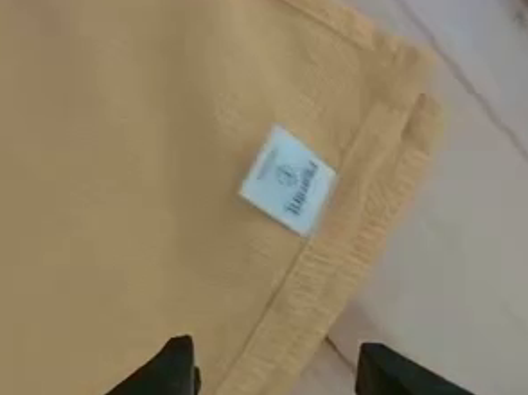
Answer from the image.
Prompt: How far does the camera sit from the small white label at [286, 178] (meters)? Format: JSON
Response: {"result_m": 0.210}

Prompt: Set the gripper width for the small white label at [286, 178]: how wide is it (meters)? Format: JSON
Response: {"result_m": 0.029}

